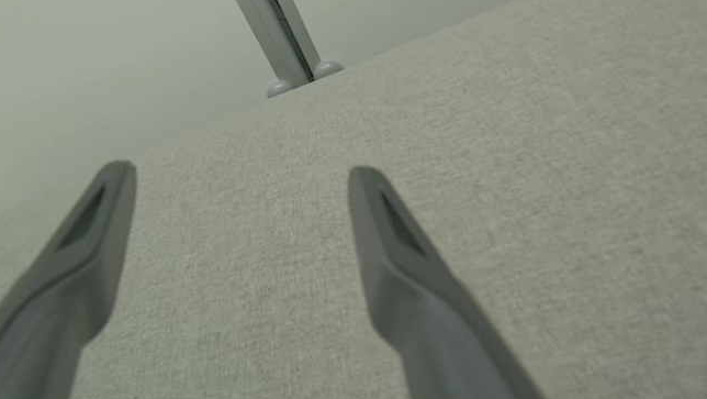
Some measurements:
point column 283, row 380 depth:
219 mm
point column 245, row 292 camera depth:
259 mm
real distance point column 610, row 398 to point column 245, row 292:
150 mm
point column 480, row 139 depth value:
285 mm
